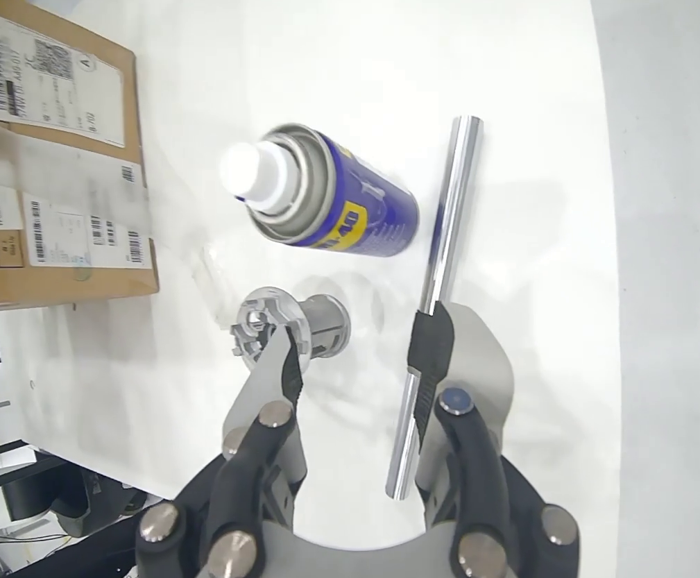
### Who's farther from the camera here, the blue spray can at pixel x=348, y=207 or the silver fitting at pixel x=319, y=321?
The silver fitting.

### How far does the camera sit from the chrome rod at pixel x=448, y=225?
0.185 metres.

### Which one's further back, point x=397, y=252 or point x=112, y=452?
Point x=112, y=452.

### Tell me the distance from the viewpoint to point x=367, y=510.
0.235 metres.

